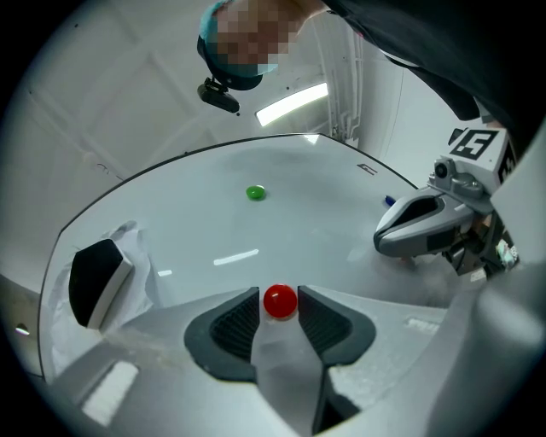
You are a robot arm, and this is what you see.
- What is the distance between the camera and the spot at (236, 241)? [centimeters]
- Approx. 14.5 centimeters
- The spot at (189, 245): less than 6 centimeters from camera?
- No
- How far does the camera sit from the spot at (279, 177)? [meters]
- Approx. 0.243 meters
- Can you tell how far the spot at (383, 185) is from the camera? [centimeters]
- Approx. 26.2 centimeters
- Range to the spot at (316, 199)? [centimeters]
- Approx. 20.4 centimeters
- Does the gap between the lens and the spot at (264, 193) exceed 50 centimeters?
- No
